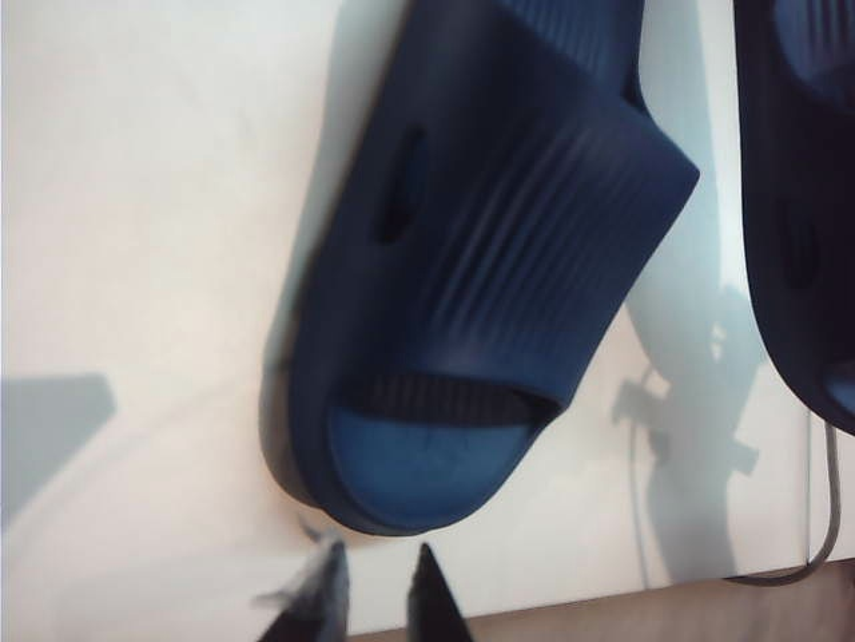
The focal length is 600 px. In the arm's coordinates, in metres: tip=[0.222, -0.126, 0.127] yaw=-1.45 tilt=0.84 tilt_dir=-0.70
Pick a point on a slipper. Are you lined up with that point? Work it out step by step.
Slipper: at (515, 190)
Where the gripper would land if lowered straight down: (174, 456)
Gap right in the picture ≈ 0.069 m
Gap up in the picture ≈ 0.078 m
Picture right, in the arm's axes = (cos(yaw), sin(yaw)) = (cos(-1.45), sin(-1.45)) = (0.121, -0.993)
Picture up, in the arm's axes = (-sin(yaw), cos(yaw)) = (0.993, 0.121)
Move = gap right * picture right + gap up * picture up = 0.069 * (0.121, -0.993) + 0.078 * (0.993, 0.121) = (0.086, -0.059) m
New position = tip + move = (0.222, -0.126) + (0.086, -0.059) = (0.308, -0.185) m
Distance to move = sqrt(0.086^2 + (-0.059)^2) = 0.104 m
Lined up (within 0.02 m)? 0.104 >= 0.02, so no
